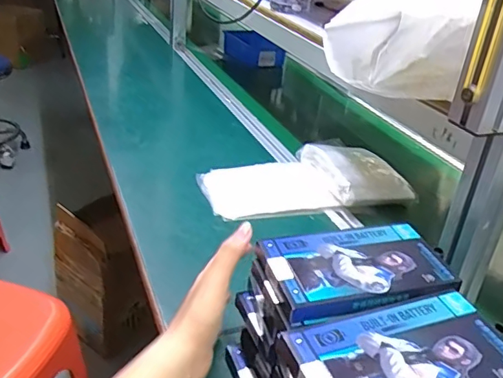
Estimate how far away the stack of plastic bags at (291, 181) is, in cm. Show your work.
Edge pixels: (201, 191), (393, 169)
True span ≈ 32.1 cm
Span in the image = √((393 - 201)² + (191 - 169)²) = 193 px
Focal length ≈ 520 px
Depth = focal length · true span / span in the image = 520 · 32.1 / 193 = 86.5 cm
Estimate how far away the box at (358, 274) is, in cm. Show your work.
Edge pixels: (257, 243), (460, 283)
True span ≈ 18.9 cm
Span in the image = √((460 - 257)² + (283 - 243)²) = 207 px
Depth = focal length · true span / span in the image = 520 · 18.9 / 207 = 47.5 cm
